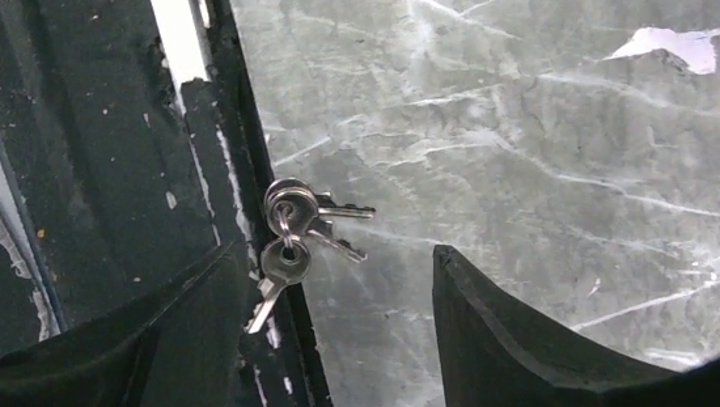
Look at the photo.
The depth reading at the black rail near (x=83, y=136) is 15.7 centimetres.
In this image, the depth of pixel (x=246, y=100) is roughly 15.9 centimetres.
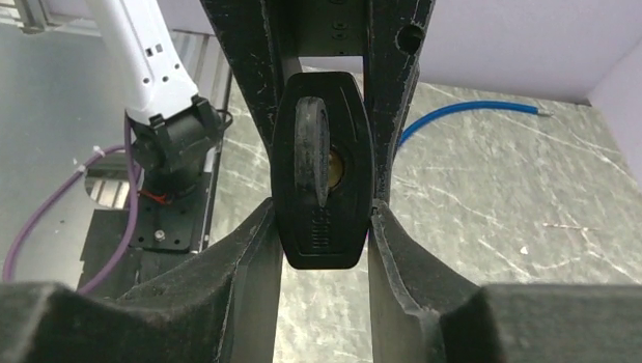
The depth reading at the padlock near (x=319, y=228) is 12.9 centimetres.
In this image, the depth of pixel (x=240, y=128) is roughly 66.2 centimetres.
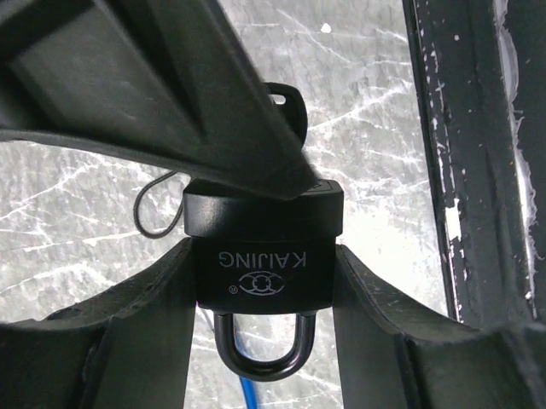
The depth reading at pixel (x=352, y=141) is 35.9 centimetres.
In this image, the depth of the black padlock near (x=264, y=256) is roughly 12.8 centimetres.
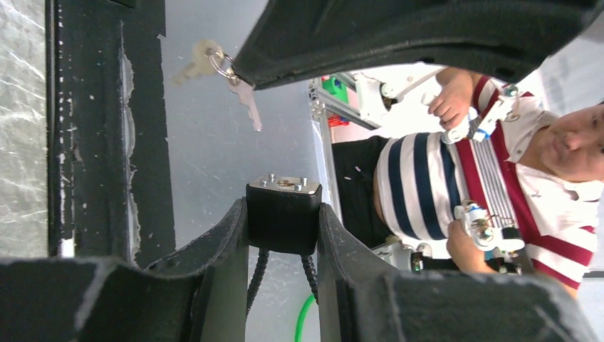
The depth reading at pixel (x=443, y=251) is 95.2 centimetres.
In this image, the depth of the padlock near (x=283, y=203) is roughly 13.3 centimetres.
